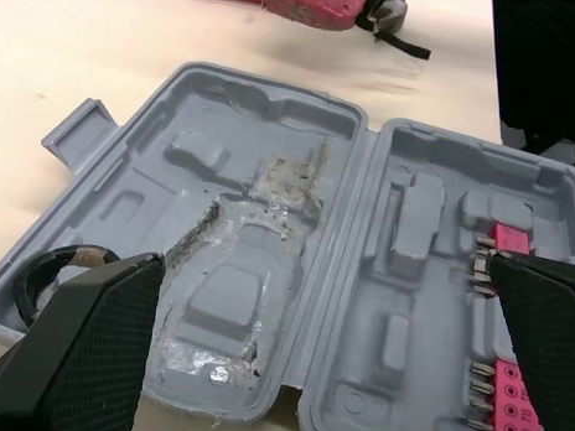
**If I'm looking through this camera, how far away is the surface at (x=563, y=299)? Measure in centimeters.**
7.4 cm

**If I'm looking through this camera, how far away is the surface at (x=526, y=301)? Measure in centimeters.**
8.7 cm

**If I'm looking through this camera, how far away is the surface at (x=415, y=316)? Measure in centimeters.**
20.6 cm

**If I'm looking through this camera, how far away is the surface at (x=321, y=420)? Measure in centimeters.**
16.2 cm

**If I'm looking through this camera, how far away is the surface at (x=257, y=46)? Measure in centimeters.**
36.4 cm

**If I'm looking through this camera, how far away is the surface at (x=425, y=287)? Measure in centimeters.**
21.5 cm

